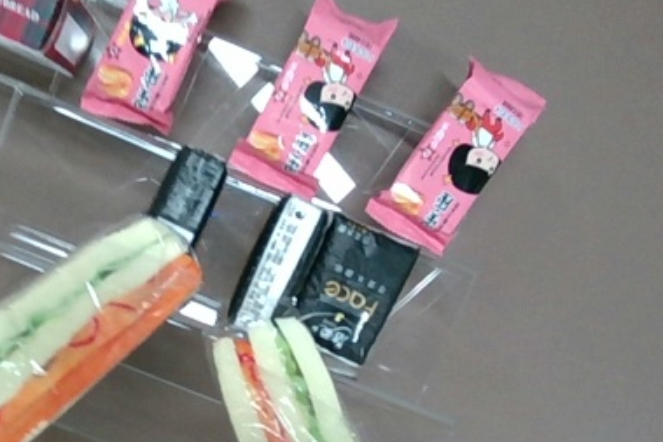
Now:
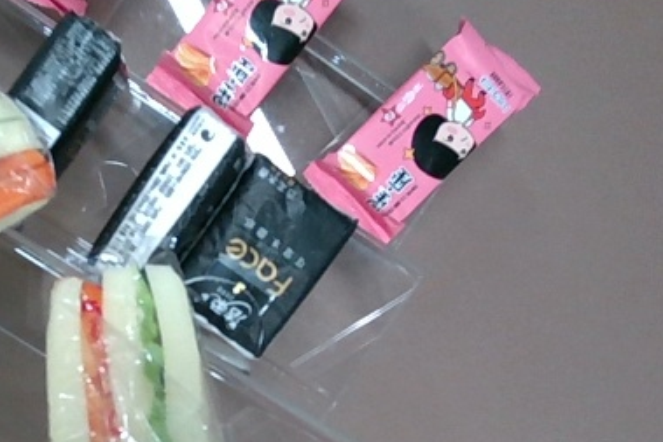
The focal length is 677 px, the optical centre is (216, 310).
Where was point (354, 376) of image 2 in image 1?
[432, 358]
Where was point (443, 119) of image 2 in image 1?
[470, 146]
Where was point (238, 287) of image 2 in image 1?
[338, 316]
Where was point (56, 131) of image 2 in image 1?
[191, 234]
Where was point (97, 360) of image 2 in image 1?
[262, 396]
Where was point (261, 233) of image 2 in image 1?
[348, 273]
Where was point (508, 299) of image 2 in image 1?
[551, 271]
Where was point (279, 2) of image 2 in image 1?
[323, 83]
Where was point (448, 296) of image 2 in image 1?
[500, 278]
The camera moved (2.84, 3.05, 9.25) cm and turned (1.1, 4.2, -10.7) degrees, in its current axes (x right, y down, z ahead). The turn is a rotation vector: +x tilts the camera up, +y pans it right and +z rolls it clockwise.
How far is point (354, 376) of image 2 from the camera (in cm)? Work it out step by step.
Match in image 1: (432, 358)
Lens distortion: small
Without the rotation = (432, 358) rotated by (-1.1, -4.2, 10.7) degrees = (366, 404)
Disparity in y = 404 - 376 = 28 px
Pixels from centre = 404 - 310 = 94 px
Depth = (focal length × move down - pixels from centre × move ahead) / disparity = (677 × 3.05 - 94 × 9.25) / 28 = (2064.85 - 869.5) / 28 = 1195.35 / 28 = 42.7 cm
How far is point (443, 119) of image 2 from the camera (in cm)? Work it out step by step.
Match in image 1: (470, 146)
Lens distortion: small
Without the rotation = (470, 146) rotated by (-1.1, -4.2, 10.7) degrees = (438, 208)
Disparity in y = 208 - 119 = 89 px
Pixels from centre = 208 - 310 = -102 px
Depth = (focal length × move down - pixels from centre × move ahead) / disparity = (677 × 3.05 - (-102) × 9.25) / 89 = (2064.85 - (-943.5)) / 89 = 3008.35 / 89 = 33.8 cm
